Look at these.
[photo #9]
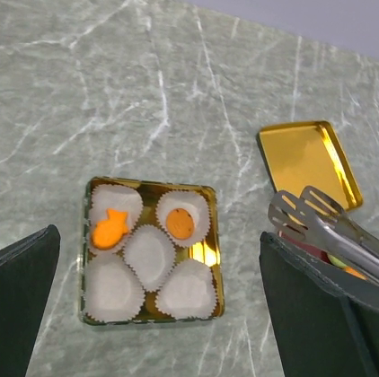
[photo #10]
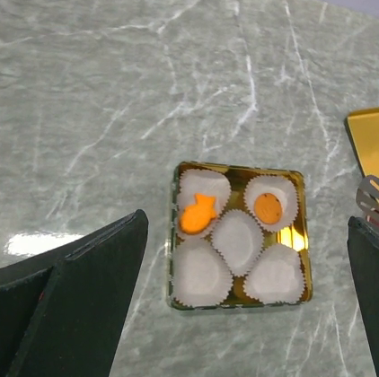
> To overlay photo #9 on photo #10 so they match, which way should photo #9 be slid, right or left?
right
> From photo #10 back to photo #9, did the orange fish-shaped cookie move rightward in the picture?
no
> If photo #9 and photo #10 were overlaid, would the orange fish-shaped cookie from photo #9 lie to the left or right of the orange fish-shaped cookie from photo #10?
left
